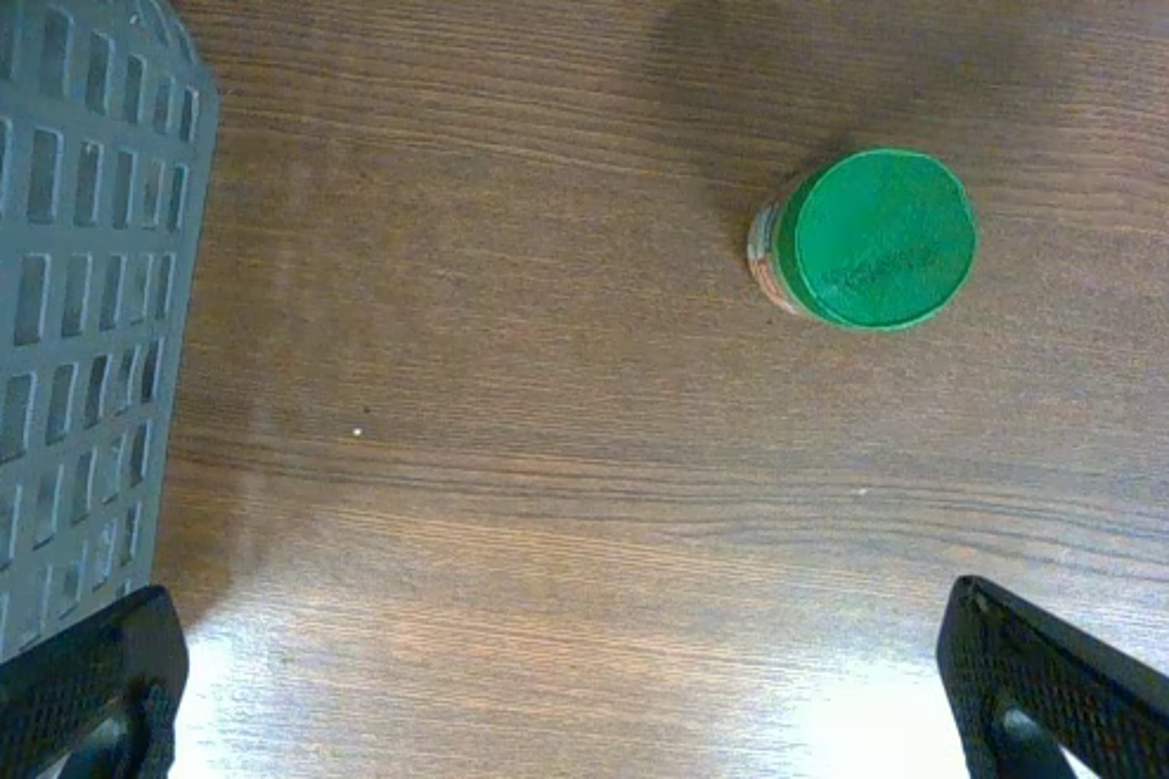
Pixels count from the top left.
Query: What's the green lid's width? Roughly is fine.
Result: ~7 cm
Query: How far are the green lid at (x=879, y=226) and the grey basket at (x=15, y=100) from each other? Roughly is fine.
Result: ~27 cm
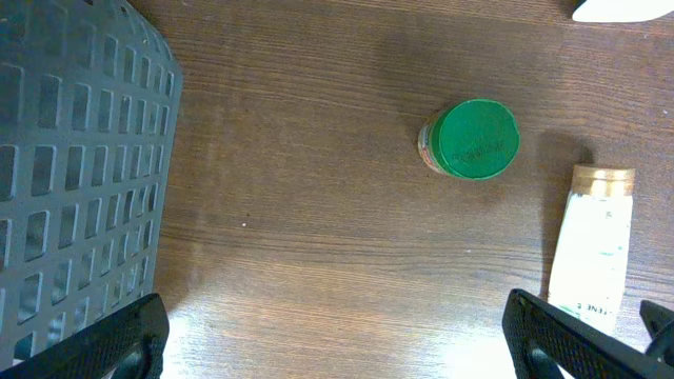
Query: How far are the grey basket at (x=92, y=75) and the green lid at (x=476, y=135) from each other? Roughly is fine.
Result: ~27 cm
